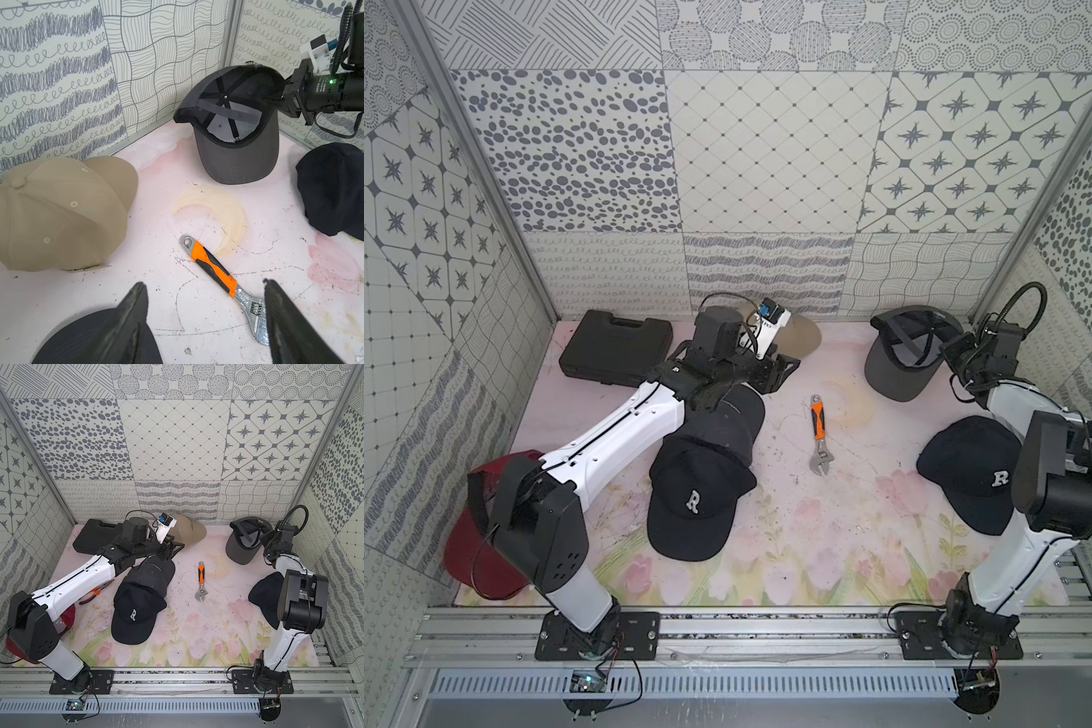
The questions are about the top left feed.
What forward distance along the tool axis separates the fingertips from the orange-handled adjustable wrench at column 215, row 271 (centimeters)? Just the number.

17.5

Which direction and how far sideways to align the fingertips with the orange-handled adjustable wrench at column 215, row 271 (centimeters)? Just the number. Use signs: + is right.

1.6

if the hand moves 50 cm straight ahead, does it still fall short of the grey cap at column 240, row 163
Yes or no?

no

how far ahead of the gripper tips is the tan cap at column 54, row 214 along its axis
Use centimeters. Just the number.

16.3

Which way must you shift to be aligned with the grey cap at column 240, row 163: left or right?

right

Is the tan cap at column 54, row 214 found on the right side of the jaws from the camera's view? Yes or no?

no

